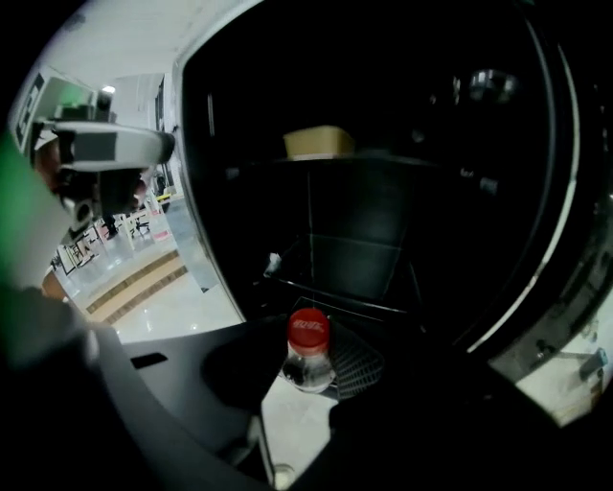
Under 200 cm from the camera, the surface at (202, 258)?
yes
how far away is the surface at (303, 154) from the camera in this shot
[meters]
0.218 m
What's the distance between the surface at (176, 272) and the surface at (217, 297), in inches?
28.8 in
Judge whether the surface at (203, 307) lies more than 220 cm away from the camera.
no
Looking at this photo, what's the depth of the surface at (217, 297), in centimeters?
109.0 cm
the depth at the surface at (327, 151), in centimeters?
19.9 cm
